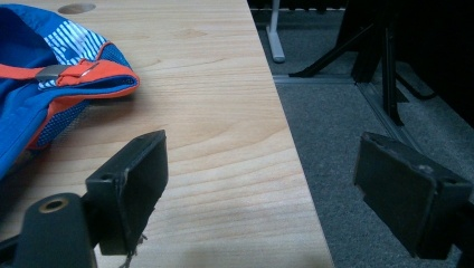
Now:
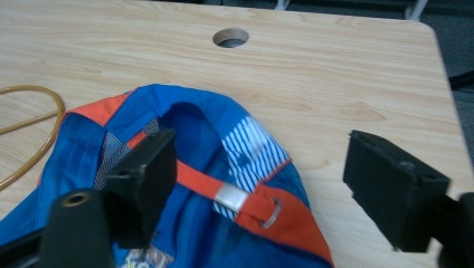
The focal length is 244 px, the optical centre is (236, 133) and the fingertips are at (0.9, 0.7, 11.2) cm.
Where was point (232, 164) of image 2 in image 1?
[59, 58]
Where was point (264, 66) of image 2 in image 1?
[108, 21]
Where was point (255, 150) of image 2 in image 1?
[78, 41]
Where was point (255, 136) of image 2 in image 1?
[77, 30]
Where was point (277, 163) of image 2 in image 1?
[100, 46]
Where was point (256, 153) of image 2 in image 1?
[80, 43]
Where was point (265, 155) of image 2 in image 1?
[88, 43]
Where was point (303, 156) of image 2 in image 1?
[139, 61]
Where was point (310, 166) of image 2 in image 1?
[144, 65]
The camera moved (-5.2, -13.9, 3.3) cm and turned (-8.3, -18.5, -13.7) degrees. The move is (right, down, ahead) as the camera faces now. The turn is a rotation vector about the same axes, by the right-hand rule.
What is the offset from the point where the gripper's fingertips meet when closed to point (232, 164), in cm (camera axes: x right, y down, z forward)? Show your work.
Same point in image 1: (59, 58)
Lens distortion: small
With the camera's turn undone = (59, 58) rotated by (8.3, 18.5, 13.7) degrees = (175, 3)
Shift in y = 3 - 164 = -161 px
Pixels from centre = 3 - 133 = -130 px
Depth = (focal length * move down - pixels from centre * move ahead) / shift = (244 * (-13.9) - (-130) * 3.3) / (-161) = (-3391.6 - (-429)) / (-161) = -2962.6 / (-161) = 18.4 cm
Right of the camera = (x - centre x) * depth / focal length = (232 - 236) * 18.4 / 244 = -0.3 cm
Down from the camera = (y - centre y) * depth / focal length = (164 - 133) * 18.4 / 244 = 2.3 cm
Offset = (right, down, depth) - fingertips = (-0.3, 2.3, 18.4) - (0.9, 0.7, 11.2) = (-1.2, 1.6, 7.2) cm
Between the fingers? no
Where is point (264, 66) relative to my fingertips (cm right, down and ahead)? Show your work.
Same point in image 1: (108, 21)
Lens distortion: small
With the camera's turn undone = (108, 21) rotated by (8.3, 18.5, 13.7) degrees = (222, -30)
Shift in y = -30 - 66 = -96 px
Pixels from centre = -30 - 133 = -163 px
Depth = (focal length * move down - pixels from centre * move ahead) / shift = (244 * (-13.9) - (-163) * 3.3) / (-96) = (-3391.6 - (-537.9)) / (-96) = -2853.7 / (-96) = 29.7 cm
Right of the camera = (x - centre x) * depth / focal length = (264 - 236) * 29.7 / 244 = 3.4 cm
Down from the camera = (y - centre y) * depth / focal length = (66 - 133) * 29.7 / 244 = -8.2 cm
Offset = (right, down, depth) - fingertips = (3.4, -8.2, 29.7) - (0.9, 0.7, 11.2) = (2.5, -8.9, 18.5) cm
Between the fingers? no
